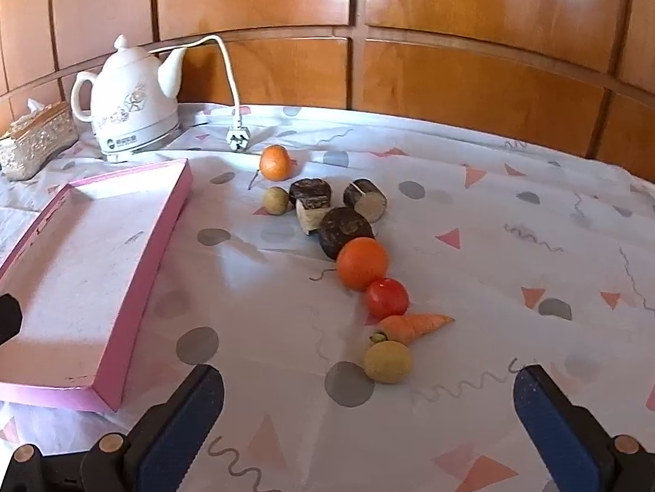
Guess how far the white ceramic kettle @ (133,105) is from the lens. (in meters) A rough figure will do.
0.41
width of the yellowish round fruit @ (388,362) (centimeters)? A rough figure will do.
3
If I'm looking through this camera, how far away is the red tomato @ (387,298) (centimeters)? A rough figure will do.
24
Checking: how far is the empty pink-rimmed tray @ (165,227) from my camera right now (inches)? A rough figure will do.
11
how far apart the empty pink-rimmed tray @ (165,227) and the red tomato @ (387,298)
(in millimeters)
204
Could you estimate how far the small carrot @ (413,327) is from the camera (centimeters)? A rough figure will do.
23
